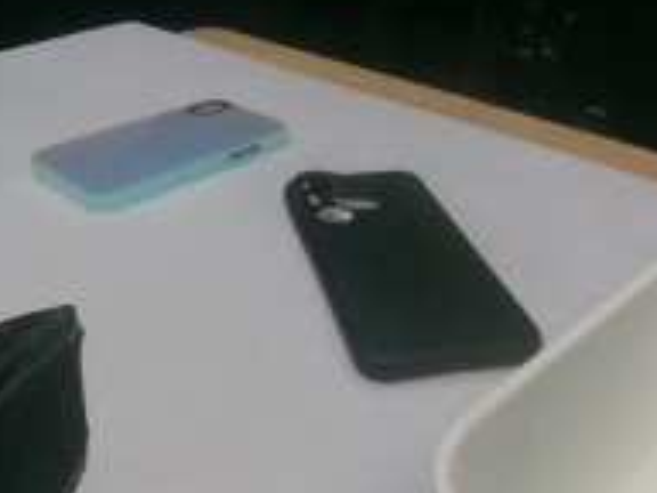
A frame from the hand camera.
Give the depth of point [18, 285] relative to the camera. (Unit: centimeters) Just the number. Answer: 32.8
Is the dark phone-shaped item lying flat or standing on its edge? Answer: It is lying flat.
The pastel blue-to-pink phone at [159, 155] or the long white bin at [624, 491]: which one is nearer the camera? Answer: long white bin
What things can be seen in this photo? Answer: There are two phones or phone cases, part of a pale container and a dark object at the left edge, all on or above a pale tabletop with a tan edge.
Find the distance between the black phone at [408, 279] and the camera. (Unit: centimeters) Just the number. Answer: 32.6
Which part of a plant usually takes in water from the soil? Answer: The roots
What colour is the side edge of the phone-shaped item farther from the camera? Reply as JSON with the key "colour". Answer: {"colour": "turquoise"}
